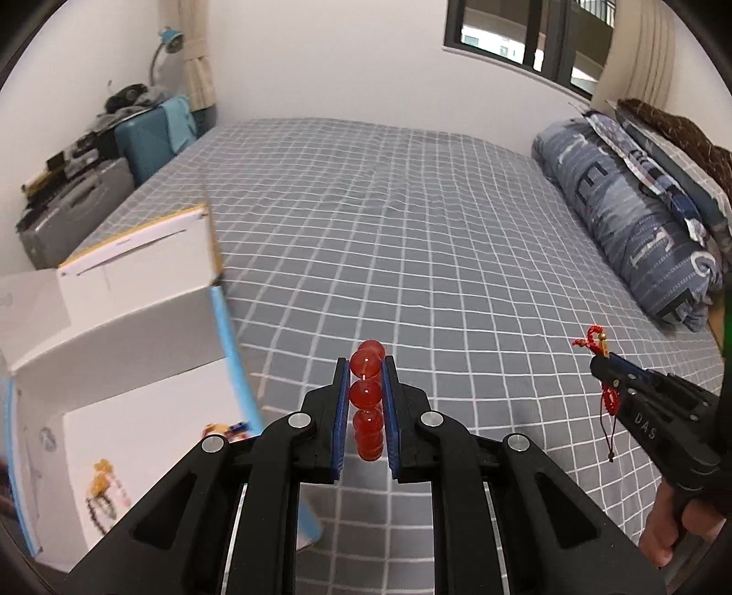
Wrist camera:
The spot at <218, 220> vs the spot at <247, 445>, which is nearer the lens? Answer in a sentence.
=> It's the spot at <247, 445>.
Camera-to-spot at <323, 277> range (millimeters)? Answer in a sentence.
=> I'd estimate 437 millimetres.
Between the spot at <567, 278> and the spot at <543, 96>, how far is it (millimeters)? Tell me briefly.
=> About 863 millimetres apart.
How far does the camera sit from the spot at <543, 96> (millimeters)? Answer in a sentence.
=> That's 740 millimetres.
Identify the one closer to the camera: the spot at <287, 450> or the spot at <411, 210>. Tell me briefly.
=> The spot at <287, 450>, it seems.
How much distance separates the camera from the spot at <567, 278> (millimeters)? Answer in a sentence.
=> I'd estimate 507 millimetres.
What's the spatial distance between the spot at <218, 220> and the spot at <287, 450> (millimeters)? Tell me briefly.
=> Roughly 605 millimetres.
